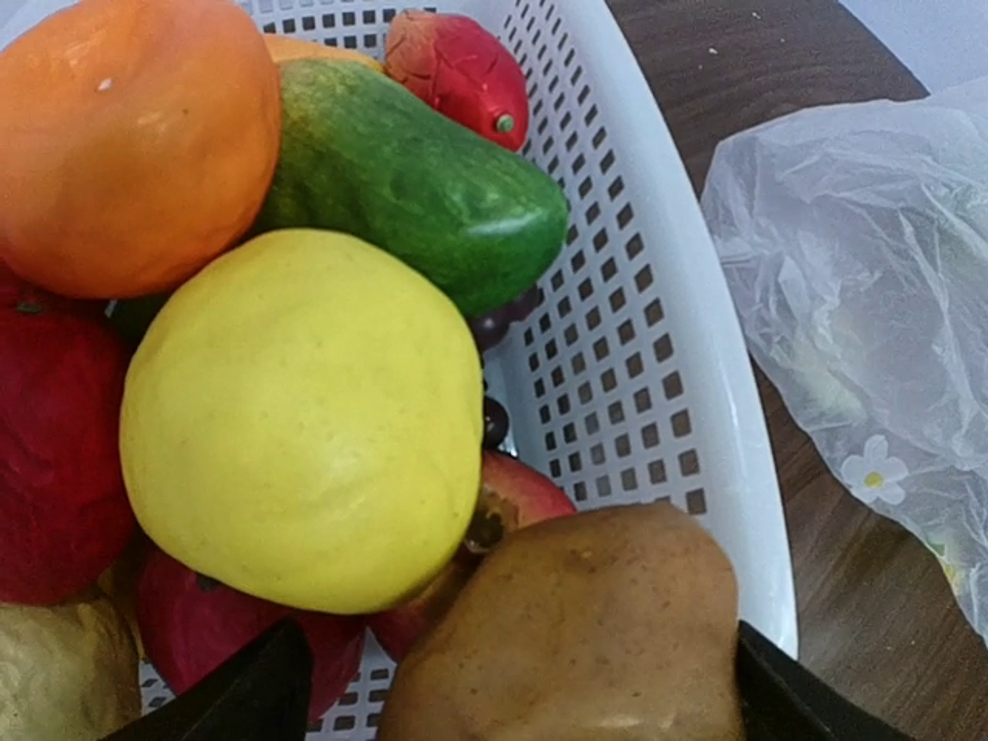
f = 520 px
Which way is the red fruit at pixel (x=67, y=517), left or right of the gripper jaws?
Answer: left
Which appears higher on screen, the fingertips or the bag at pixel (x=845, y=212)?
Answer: The bag at pixel (x=845, y=212).
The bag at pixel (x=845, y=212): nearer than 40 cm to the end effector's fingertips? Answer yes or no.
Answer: Yes.
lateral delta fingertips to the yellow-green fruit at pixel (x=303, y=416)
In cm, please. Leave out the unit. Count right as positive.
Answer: -3.0
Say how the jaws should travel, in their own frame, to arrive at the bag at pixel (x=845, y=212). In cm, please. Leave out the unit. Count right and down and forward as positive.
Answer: 11.2, -8.1, 9.3
